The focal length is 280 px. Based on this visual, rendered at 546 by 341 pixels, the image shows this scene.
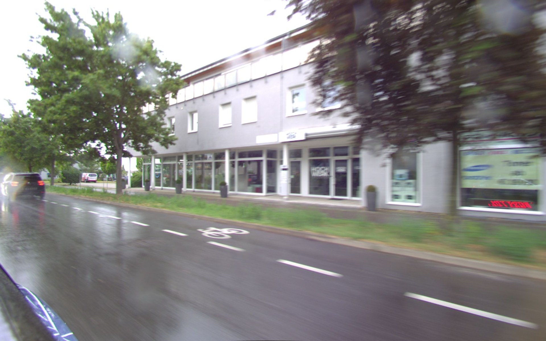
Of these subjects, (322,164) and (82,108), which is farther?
(322,164)

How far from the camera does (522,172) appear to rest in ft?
30.0

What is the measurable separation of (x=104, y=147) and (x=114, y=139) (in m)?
2.96

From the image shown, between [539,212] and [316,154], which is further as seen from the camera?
[316,154]

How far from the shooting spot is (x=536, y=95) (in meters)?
4.22

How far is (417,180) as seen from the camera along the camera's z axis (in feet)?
36.3

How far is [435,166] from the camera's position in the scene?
10582 millimetres

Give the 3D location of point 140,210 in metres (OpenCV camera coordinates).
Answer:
(-5.31, 1.65, 11.75)

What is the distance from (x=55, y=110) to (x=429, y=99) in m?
14.3

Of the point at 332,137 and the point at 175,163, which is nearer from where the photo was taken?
the point at 332,137

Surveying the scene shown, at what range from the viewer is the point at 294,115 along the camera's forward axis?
15.2 m

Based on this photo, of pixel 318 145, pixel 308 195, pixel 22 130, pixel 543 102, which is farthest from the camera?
pixel 22 130

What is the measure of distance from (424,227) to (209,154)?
15.2m

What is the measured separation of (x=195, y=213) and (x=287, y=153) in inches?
358

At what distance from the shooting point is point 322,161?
1827 centimetres

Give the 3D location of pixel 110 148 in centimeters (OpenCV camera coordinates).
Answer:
(-1143, -148, 2050)

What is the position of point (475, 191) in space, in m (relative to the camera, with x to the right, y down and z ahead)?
(8.54, 0.90, 11.71)

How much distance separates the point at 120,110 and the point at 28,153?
14.9 m

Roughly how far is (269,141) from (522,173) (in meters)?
10.8

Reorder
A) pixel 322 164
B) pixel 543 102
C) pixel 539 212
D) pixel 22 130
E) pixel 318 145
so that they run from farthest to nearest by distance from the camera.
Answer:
pixel 22 130 → pixel 322 164 → pixel 318 145 → pixel 539 212 → pixel 543 102

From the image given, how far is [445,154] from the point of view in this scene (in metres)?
10.4

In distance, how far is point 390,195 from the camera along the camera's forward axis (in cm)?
1177

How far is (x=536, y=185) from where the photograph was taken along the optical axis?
8.91 m
